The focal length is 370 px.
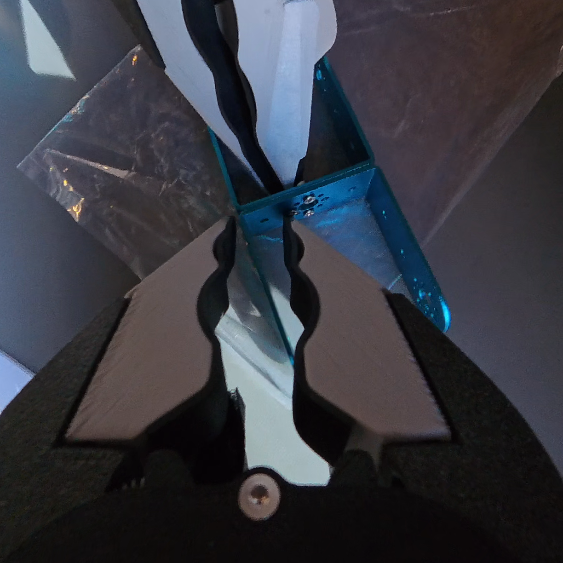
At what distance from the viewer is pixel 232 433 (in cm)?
14.7

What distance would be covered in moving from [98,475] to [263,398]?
0.309ft

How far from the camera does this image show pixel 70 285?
162 millimetres

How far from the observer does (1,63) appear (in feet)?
0.616

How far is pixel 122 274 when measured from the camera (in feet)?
0.530

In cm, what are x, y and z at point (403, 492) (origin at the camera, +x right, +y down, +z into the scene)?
(1.7, 2.9, 5.5)

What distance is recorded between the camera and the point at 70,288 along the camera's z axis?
0.531 feet

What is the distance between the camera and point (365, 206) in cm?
15.9

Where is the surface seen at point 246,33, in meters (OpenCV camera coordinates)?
(-0.011, -0.078, 0.110)

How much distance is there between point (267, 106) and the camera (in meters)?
0.120

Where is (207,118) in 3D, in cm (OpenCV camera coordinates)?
(-2.8, -6.2, 13.5)

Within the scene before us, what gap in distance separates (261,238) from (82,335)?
0.301 ft

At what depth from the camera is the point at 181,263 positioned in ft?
0.343

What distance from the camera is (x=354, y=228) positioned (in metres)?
0.158
